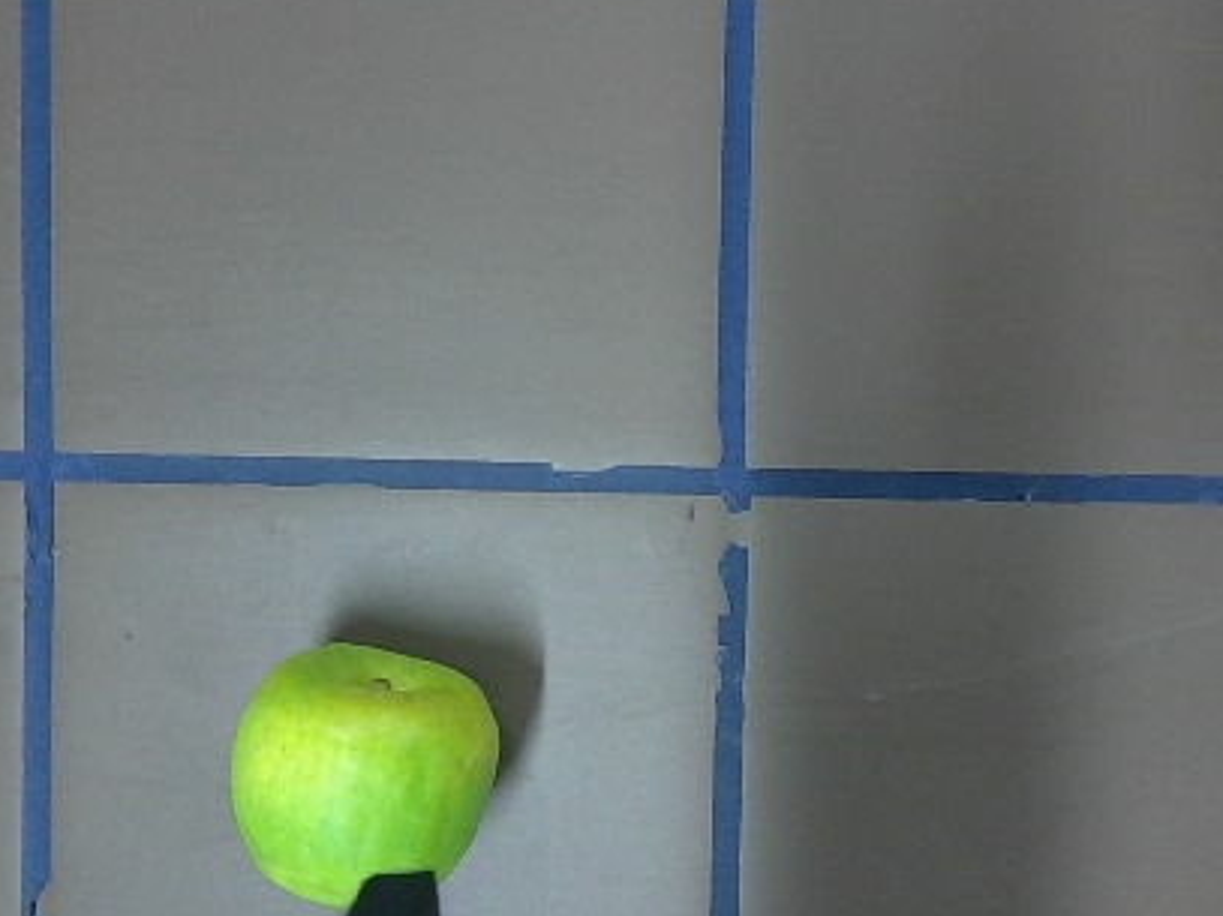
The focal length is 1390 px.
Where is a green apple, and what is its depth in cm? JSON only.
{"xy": [365, 749], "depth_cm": 41.8}
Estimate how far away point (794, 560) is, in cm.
48.3
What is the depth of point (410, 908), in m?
0.14
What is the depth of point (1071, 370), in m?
0.48
